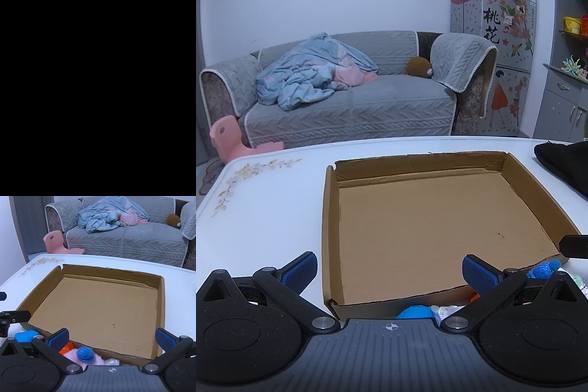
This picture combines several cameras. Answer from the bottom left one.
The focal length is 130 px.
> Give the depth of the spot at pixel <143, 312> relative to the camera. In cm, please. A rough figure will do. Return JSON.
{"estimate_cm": 29}
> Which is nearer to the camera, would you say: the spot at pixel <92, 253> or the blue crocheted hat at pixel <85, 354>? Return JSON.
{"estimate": "blue crocheted hat at pixel <85, 354>"}
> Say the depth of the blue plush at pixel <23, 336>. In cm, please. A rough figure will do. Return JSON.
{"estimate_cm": 24}
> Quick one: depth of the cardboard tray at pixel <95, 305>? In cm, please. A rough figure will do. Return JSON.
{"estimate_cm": 33}
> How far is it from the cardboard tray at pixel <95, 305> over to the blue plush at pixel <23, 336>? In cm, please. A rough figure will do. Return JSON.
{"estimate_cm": 19}
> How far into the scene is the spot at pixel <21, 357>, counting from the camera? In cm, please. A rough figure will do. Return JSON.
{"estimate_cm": 6}
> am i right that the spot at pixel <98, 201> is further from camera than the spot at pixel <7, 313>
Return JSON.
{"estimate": true}
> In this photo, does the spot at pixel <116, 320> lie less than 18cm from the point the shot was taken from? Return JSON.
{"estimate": false}
